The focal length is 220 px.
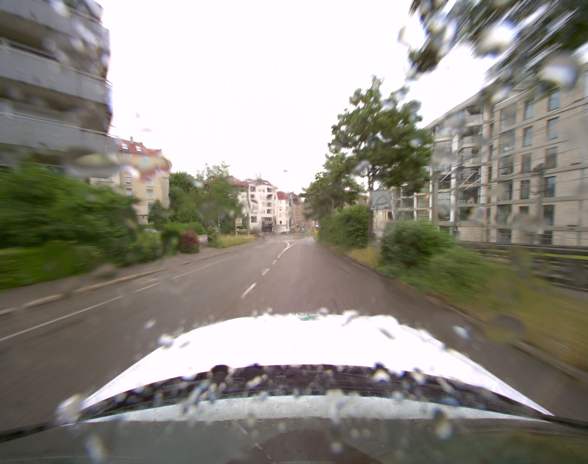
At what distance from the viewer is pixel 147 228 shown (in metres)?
11.8

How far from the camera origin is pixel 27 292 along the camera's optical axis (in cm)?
608

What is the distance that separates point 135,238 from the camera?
433 inches

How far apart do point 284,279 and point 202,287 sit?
101 inches

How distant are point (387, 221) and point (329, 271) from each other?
59538 millimetres

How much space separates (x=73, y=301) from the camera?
224 inches

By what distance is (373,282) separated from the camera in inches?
267

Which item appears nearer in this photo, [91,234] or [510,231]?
[91,234]

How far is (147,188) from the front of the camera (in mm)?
55775

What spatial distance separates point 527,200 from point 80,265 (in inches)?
1464

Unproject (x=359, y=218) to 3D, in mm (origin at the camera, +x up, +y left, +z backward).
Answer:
(816, -4014, -14367)

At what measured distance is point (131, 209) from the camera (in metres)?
11.1

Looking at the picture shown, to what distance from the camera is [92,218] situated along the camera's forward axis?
867cm

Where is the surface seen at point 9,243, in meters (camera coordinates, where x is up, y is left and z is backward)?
(-0.42, 9.52, -7.26)

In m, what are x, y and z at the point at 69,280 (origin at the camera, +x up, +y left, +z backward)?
(-1.68, 7.85, -7.57)

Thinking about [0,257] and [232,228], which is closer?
[0,257]

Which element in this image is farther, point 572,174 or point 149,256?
point 572,174

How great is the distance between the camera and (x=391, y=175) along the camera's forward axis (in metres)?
11.3

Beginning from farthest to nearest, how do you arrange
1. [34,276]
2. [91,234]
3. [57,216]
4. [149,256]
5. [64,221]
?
[149,256], [91,234], [64,221], [57,216], [34,276]

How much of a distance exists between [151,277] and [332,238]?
1606 centimetres

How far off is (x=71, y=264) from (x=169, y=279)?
3235 millimetres

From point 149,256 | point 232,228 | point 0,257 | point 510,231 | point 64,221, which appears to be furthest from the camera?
point 232,228

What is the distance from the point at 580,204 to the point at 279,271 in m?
29.5
